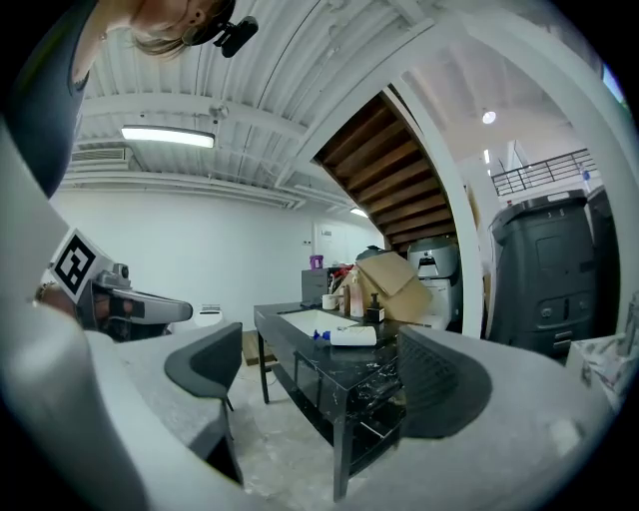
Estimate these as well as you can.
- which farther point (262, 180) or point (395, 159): point (262, 180)
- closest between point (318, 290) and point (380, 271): point (380, 271)
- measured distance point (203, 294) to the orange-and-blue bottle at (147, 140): not in view
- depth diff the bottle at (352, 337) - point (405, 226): -1.87 metres
